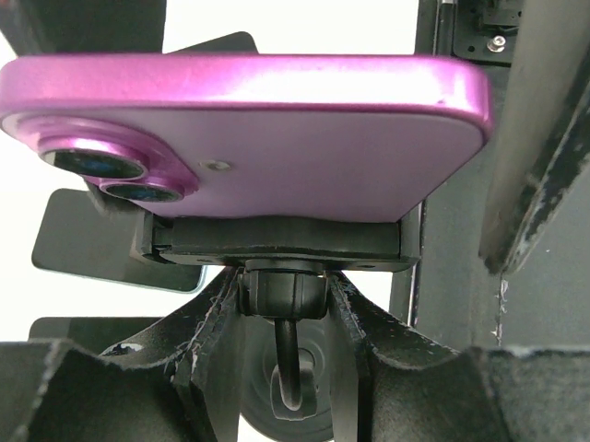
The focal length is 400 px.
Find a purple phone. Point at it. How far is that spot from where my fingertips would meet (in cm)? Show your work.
Where the fingertips would meet: at (286, 275), depth ~ 14.9 cm
Purple phone: at (215, 135), depth ~ 5.7 cm
Ahead = object depth - fingertip depth = 5.7 - 14.9 = -9.2 cm
Right of the fingertips ~ -0.9 cm
Down from the fingertips ~ -3.1 cm
Distance = sqrt(ahead**2 + right**2 + down**2) = sqrt((-9.2)**2 + (-0.9)**2 + (-3.1)**2) = 9.7 cm
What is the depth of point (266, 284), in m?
0.11
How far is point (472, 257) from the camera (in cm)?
30.3
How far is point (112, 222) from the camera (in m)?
0.33
